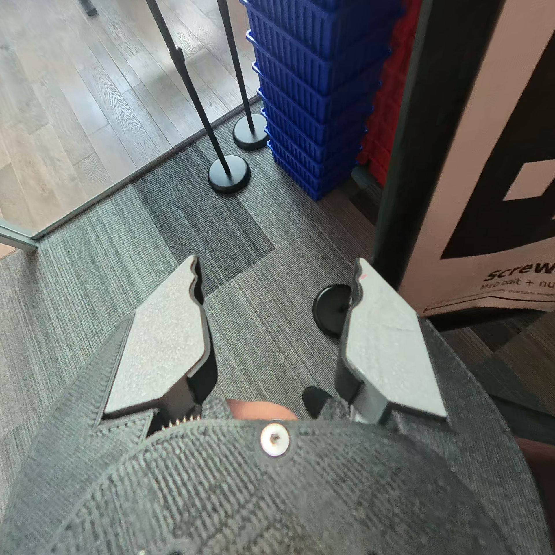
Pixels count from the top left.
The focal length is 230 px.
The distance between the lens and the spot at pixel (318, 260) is 1143mm.
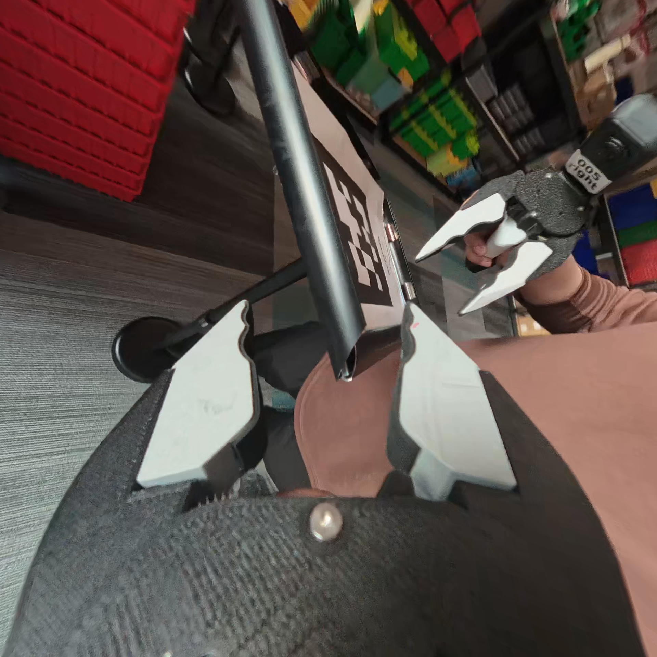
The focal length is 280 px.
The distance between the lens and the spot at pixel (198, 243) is 1196mm.
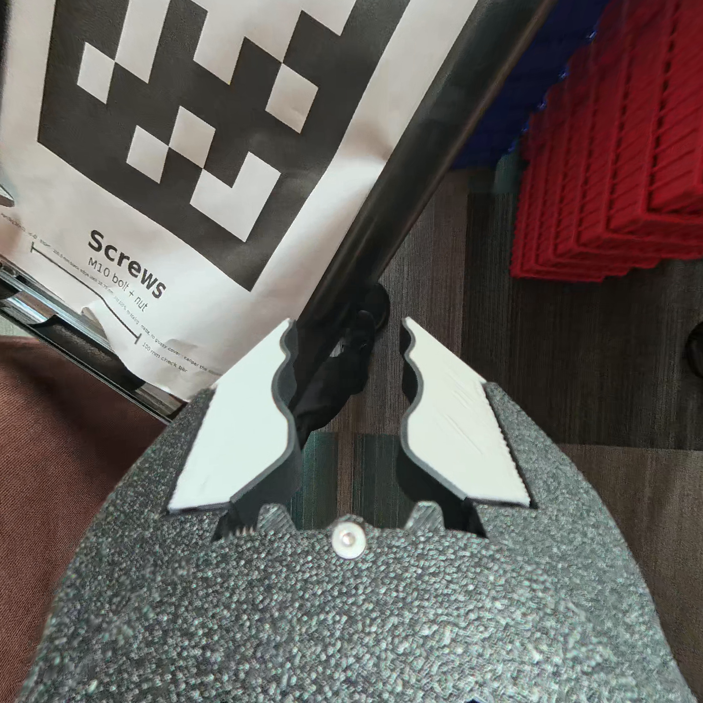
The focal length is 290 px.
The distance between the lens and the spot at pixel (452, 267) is 1108mm.
